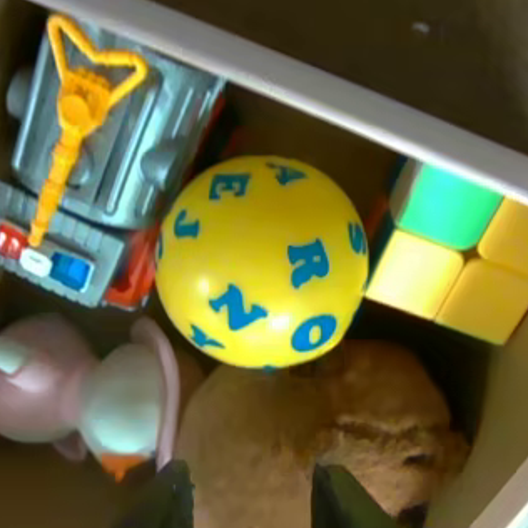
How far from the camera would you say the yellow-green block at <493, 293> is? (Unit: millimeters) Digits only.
165
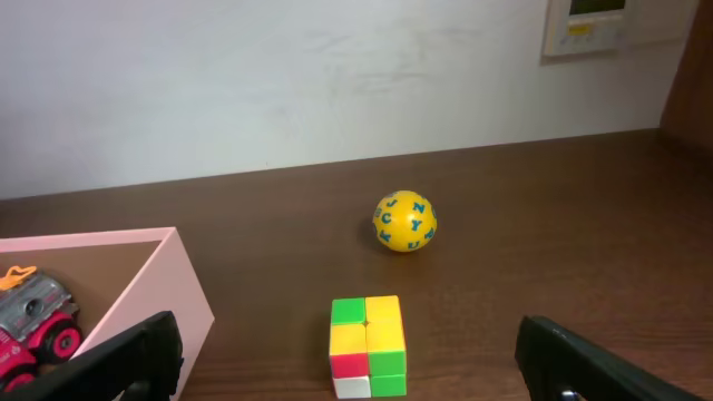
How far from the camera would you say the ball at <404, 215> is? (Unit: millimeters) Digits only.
356
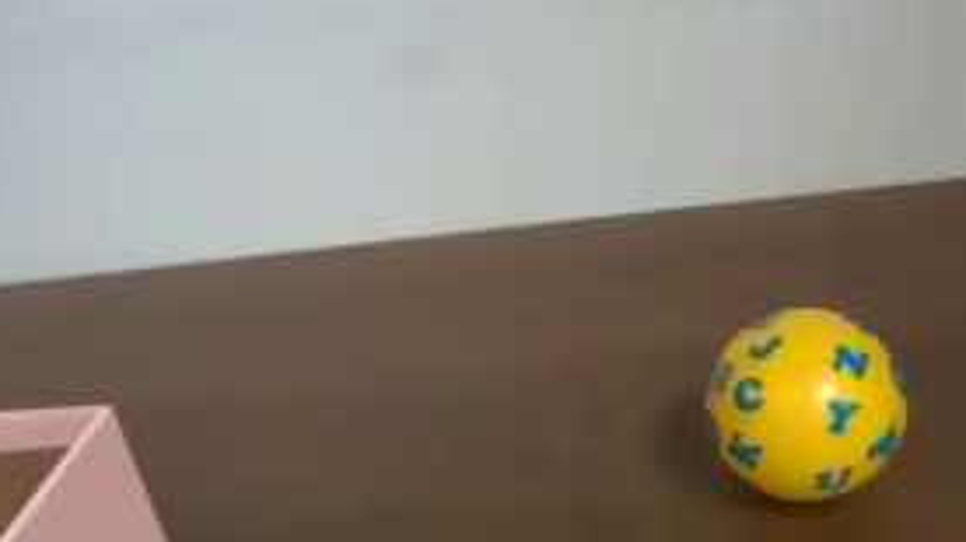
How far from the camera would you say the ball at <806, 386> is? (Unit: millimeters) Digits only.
356
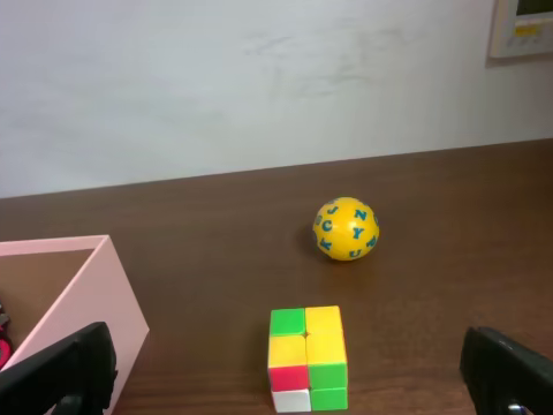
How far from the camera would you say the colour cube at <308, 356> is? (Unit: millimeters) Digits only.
233
